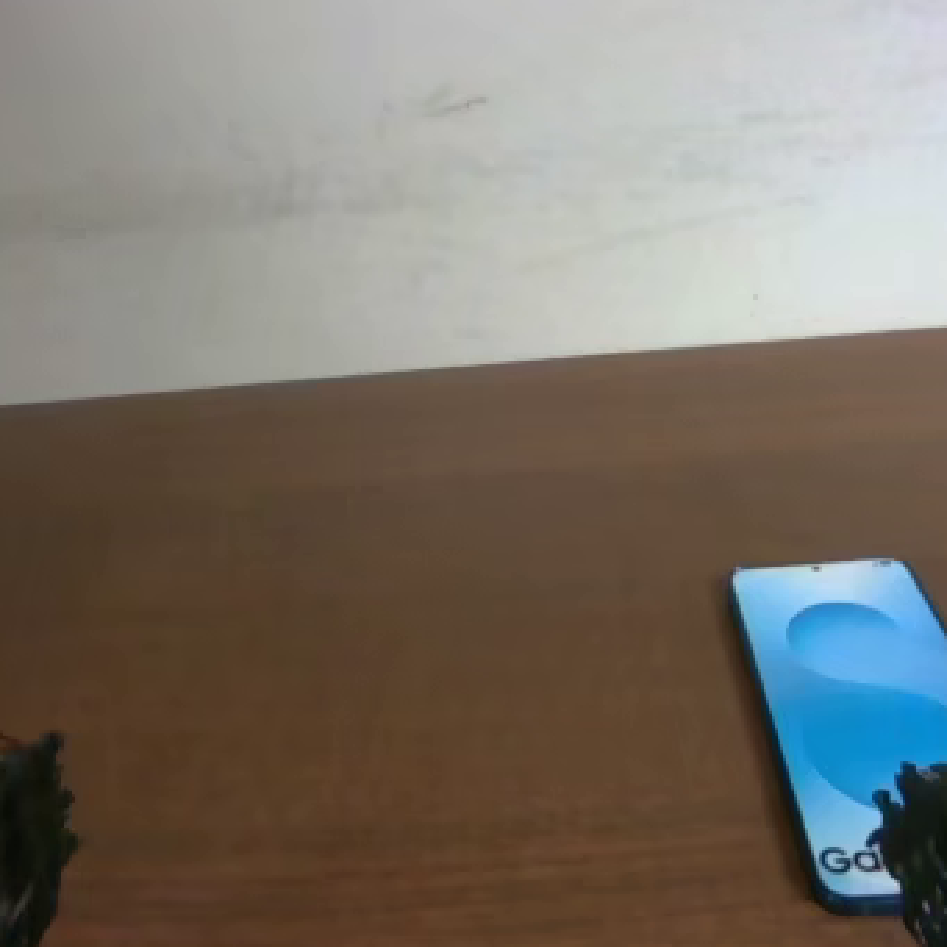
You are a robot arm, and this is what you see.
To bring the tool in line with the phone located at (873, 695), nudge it right.
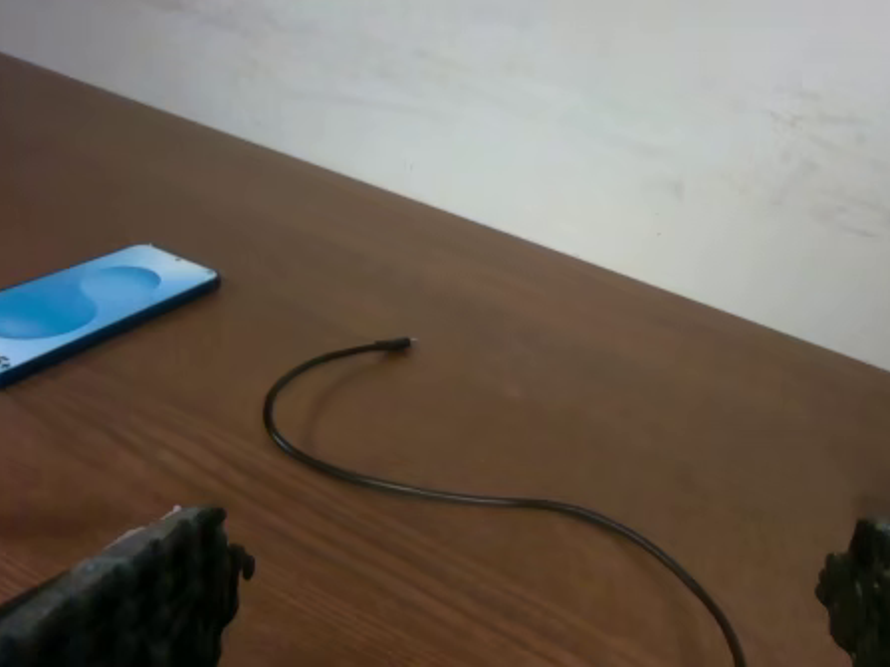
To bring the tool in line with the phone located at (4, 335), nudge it left.
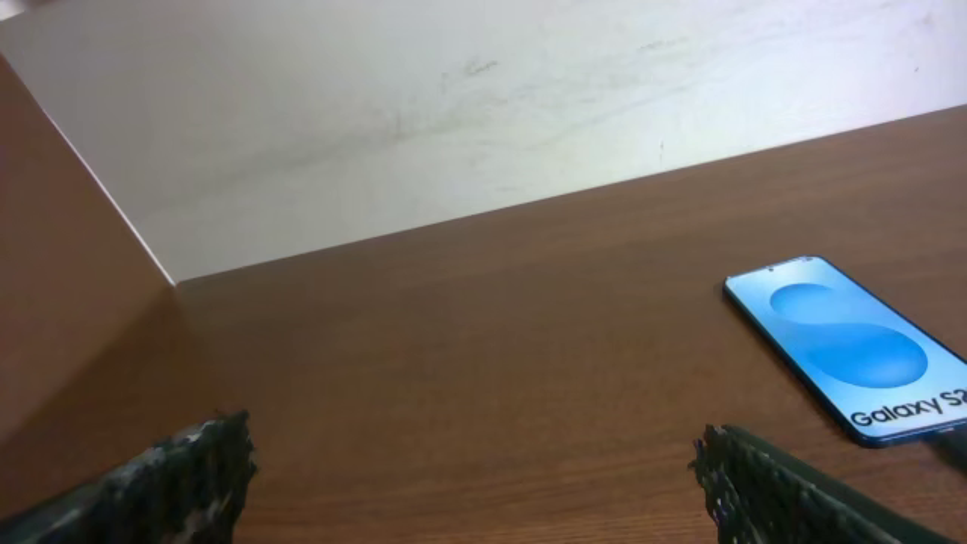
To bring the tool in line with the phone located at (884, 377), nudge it right.
